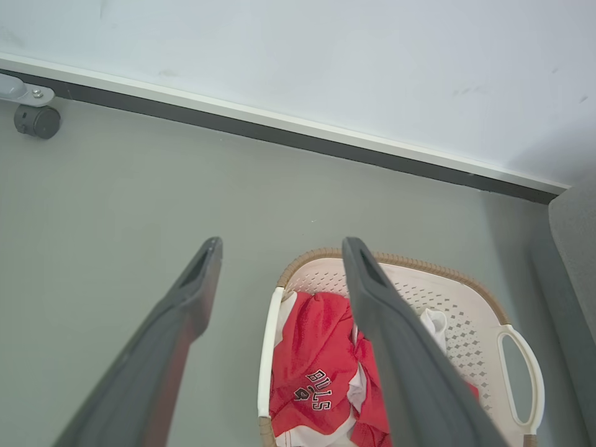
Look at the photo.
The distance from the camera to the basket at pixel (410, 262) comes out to 0.374 m.
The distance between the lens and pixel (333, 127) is 0.574 m.
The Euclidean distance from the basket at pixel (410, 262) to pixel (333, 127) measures 0.311 m.
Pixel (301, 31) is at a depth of 0.438 m.
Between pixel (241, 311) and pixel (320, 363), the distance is 0.133 m.
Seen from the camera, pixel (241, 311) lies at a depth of 0.423 m.
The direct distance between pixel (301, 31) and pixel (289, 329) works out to 0.413 m.
